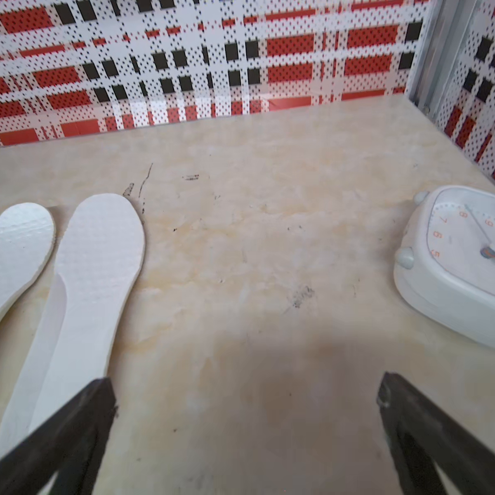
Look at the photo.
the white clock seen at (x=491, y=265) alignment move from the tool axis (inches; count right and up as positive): (+5.7, +0.2)
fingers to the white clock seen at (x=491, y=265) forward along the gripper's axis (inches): 3.1
